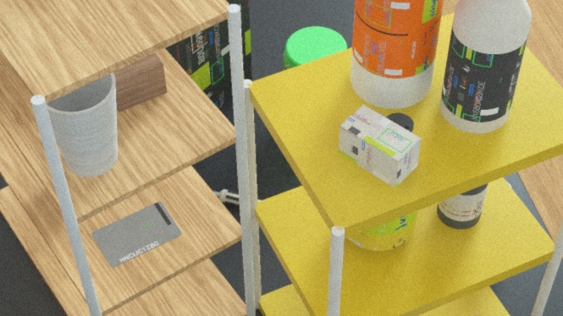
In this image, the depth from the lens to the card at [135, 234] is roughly 45.5 inches.
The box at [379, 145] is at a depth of 35.3 inches.
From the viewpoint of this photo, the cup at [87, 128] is 36.8 inches away.
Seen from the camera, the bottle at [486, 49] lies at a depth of 34.4 inches.
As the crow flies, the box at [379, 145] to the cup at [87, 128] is 10.1 inches.
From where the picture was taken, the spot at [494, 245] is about 43.5 inches away.
